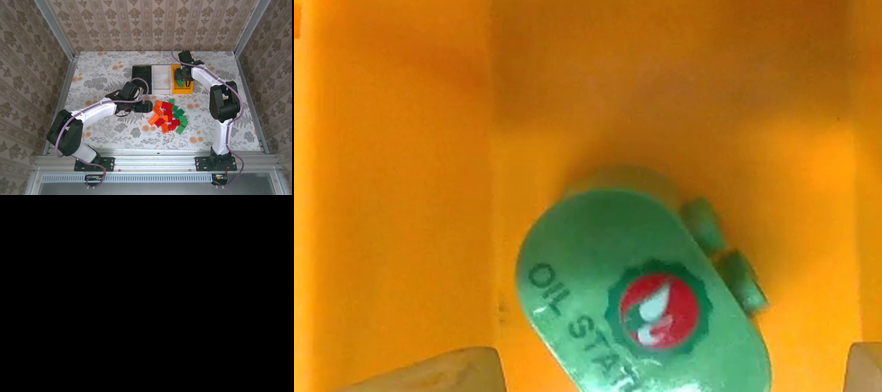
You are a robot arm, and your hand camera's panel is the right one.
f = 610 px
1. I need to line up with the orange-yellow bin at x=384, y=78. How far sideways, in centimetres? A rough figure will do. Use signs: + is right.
-5
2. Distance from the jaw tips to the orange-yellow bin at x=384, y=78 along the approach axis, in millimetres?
37
